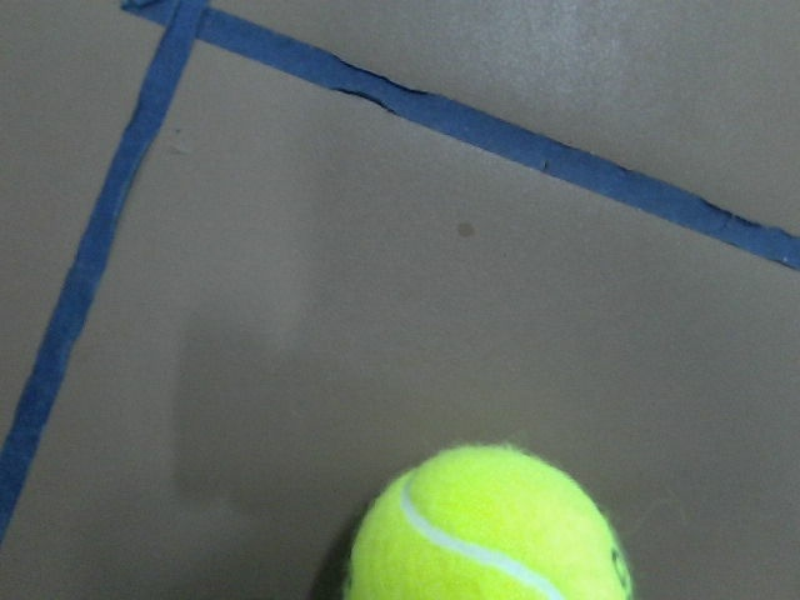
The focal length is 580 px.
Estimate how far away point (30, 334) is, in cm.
16.9
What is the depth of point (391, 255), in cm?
17.0
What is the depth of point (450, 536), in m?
0.120
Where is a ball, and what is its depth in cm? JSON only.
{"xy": [481, 524], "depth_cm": 12.0}
